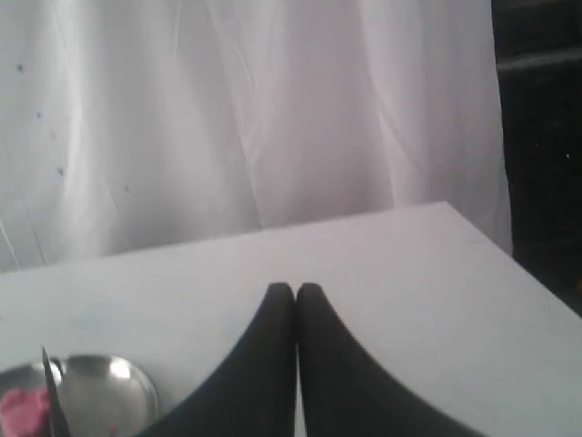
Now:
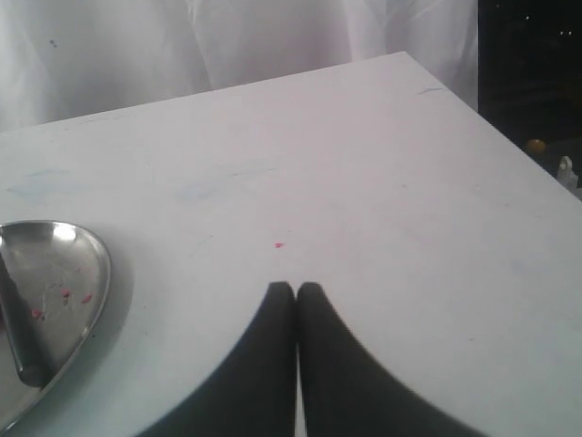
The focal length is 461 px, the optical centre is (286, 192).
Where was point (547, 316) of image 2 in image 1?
out of view
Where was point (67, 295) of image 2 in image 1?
[113, 433]
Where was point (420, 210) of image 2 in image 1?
[469, 366]
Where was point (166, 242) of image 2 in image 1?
hidden
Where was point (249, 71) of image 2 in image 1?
[296, 213]
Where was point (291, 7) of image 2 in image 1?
[337, 160]
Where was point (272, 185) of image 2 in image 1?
hidden
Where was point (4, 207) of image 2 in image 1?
[63, 338]
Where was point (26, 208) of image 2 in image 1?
[83, 340]
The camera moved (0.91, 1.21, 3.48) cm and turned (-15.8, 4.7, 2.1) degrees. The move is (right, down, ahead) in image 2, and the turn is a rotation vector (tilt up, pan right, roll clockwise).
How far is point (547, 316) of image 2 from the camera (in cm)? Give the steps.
In image 1: out of view, so can't triangulate
Depth: about 31.2 cm
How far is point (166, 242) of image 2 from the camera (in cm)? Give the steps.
In image 1: hidden, so can't triangulate
Depth: about 43.4 cm
